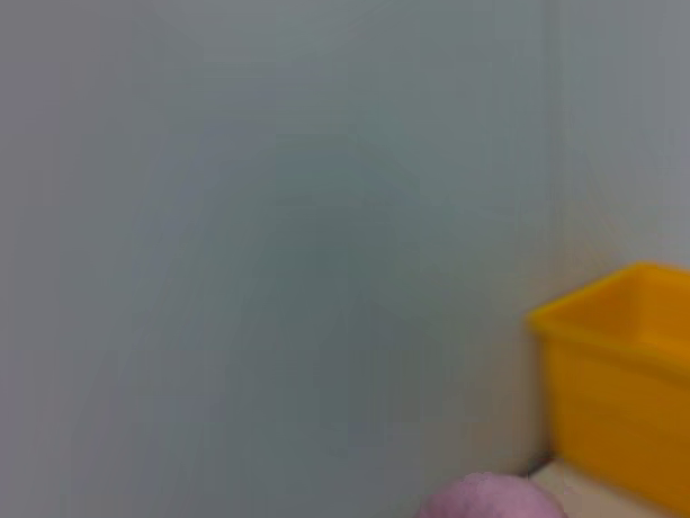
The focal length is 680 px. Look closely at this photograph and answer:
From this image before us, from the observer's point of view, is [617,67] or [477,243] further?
[617,67]

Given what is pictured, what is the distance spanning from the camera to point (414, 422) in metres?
0.475

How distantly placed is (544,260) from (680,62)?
0.263m

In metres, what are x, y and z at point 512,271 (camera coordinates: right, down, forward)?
(0.123, 0.010, 0.504)

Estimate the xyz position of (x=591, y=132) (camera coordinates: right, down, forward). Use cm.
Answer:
(19.5, -10.1, 55.0)

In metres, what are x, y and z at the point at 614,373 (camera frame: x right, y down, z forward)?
(0.172, 0.073, 0.442)

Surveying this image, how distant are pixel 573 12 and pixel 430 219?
0.664 feet

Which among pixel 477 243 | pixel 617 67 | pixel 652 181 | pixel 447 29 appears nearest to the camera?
pixel 447 29

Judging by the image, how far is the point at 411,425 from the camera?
47.4 centimetres

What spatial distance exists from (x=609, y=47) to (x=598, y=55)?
0.058 ft

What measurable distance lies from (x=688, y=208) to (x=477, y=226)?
34.9 cm

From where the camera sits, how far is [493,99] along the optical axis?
0.460m

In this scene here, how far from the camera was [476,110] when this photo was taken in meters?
0.450

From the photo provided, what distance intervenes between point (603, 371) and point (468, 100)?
0.196 m

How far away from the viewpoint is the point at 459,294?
0.470 meters

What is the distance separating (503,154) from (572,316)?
14.3cm

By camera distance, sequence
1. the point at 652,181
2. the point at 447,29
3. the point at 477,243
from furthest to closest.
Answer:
the point at 652,181
the point at 477,243
the point at 447,29

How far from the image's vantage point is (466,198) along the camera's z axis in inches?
18.00

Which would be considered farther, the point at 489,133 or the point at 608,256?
the point at 608,256

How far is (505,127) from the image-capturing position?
47.4 centimetres

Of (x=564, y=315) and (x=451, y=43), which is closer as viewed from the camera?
(x=451, y=43)

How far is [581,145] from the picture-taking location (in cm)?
54.2

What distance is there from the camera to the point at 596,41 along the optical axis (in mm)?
534
